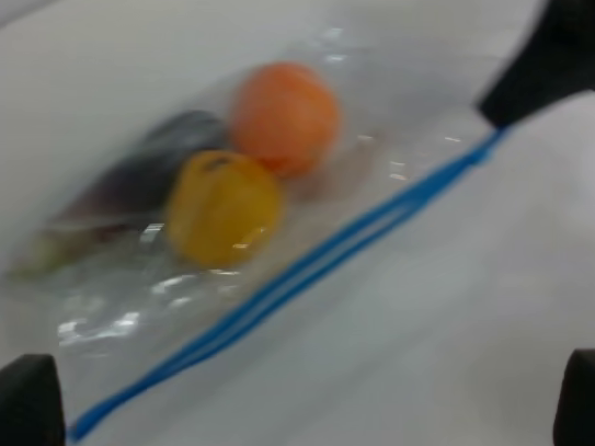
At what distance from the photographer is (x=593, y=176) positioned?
0.465m

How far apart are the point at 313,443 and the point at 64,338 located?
0.535ft

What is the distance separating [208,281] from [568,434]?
0.335 m

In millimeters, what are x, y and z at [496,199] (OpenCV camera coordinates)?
(136, -16, 456)

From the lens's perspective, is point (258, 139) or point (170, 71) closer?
point (258, 139)

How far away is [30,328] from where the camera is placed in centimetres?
40.6

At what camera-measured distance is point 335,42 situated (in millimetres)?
557

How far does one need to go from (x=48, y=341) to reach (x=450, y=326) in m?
0.241

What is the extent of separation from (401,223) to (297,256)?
2.93 inches

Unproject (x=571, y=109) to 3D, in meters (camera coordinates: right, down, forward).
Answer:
(0.204, -0.085, 0.503)

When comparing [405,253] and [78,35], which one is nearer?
[405,253]

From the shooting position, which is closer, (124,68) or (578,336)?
(578,336)

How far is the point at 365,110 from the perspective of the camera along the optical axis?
512 millimetres

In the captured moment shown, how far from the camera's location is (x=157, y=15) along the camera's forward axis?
23.09 inches

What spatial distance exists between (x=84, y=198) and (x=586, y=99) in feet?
1.231

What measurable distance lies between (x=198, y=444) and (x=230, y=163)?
158 millimetres

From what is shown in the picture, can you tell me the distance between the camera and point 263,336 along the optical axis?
0.397 m

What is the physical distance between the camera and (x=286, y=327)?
40.1 centimetres

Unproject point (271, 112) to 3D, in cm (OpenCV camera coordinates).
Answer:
(-1.6, -6.8, 41.1)

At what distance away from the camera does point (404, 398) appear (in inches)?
14.62

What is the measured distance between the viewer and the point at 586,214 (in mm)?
448
